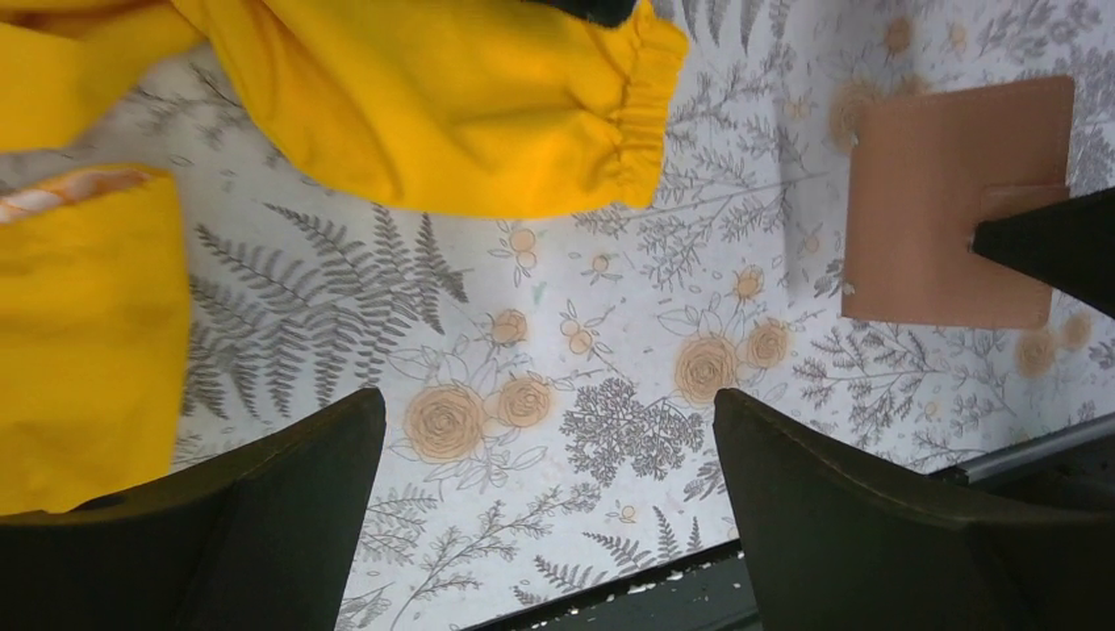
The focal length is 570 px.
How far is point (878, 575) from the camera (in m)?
0.074
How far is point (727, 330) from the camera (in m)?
0.321
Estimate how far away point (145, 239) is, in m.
0.221
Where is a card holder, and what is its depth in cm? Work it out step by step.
Location: (961, 151)
Edge pixels: (950, 324), (964, 91)
Size in pixels = √((964 - 950)² + (324 - 91)²) = 233 px
True size ≈ 10.2 cm
Depth = focal length · true size / size in pixels = 570 · 10.2 / 233 = 25.0 cm
